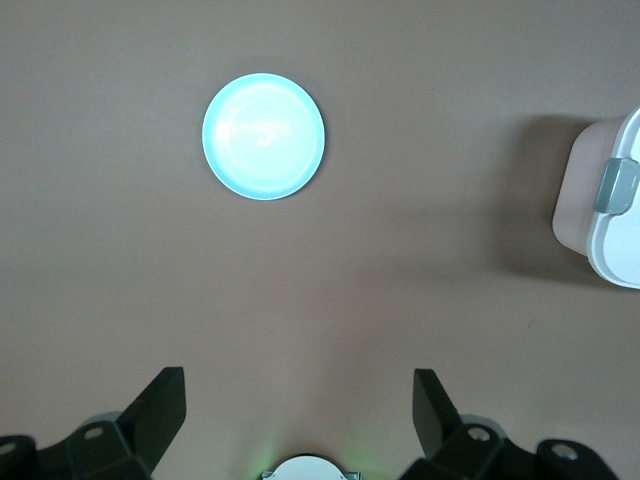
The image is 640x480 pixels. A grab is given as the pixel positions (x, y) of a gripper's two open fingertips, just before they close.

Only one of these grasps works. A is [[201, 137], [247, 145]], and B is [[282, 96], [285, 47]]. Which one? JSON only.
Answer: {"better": "A", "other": "finger_hits_object"}

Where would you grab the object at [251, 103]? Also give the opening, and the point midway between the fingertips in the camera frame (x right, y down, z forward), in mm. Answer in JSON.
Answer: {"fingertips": [[198, 140], [254, 137]], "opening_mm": 87, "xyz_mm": [-150, -162, 597]}

